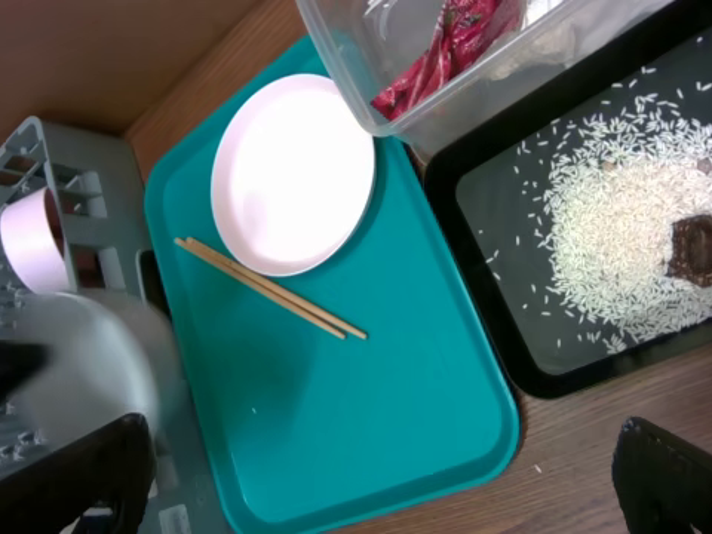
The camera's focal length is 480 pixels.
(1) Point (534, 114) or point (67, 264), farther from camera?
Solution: point (67, 264)
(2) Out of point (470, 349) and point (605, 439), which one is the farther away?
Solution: point (470, 349)
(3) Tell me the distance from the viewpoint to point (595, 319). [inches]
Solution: 12 inches
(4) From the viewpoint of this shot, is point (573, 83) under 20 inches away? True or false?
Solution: true
